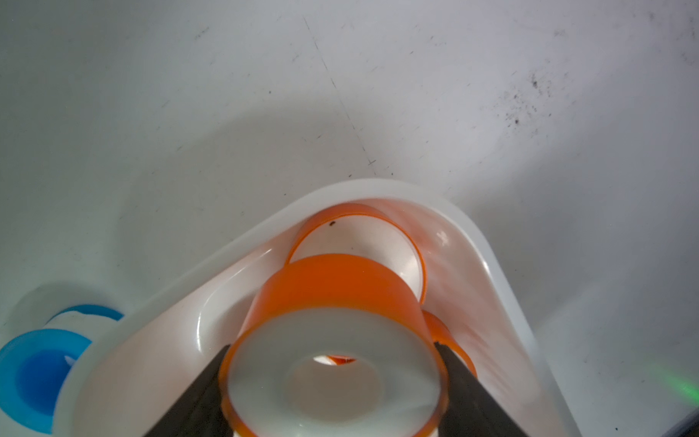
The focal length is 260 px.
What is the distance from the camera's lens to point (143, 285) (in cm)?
14.1

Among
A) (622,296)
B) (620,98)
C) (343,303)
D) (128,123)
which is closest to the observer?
(343,303)

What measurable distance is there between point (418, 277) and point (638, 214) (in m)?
0.164

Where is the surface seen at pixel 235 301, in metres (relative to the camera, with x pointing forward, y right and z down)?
(0.144, -0.064, 0.044)

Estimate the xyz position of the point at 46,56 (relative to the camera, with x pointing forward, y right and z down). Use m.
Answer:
(0.117, -0.142, -0.071)

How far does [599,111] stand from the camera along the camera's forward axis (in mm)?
153

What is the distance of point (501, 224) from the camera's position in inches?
6.27

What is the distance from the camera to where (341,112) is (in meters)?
0.136

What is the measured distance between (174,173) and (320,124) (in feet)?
0.262

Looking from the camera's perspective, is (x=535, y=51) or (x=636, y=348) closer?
(x=535, y=51)

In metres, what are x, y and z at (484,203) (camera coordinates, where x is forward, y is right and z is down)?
(0.155, 0.081, -0.008)

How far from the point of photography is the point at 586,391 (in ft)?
0.632

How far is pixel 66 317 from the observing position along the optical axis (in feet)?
0.426

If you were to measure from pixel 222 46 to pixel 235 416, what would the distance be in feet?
0.479

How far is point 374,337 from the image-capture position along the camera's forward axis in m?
0.073

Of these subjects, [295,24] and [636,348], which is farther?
[636,348]

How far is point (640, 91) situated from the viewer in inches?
6.07

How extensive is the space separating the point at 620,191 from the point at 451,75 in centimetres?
13.2

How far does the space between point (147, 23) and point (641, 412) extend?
0.401 m

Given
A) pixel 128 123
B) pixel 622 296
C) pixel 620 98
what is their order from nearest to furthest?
pixel 128 123
pixel 620 98
pixel 622 296

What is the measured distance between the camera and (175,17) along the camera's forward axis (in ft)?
0.392

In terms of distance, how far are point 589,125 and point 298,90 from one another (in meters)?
0.172

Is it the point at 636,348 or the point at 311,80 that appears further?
the point at 636,348
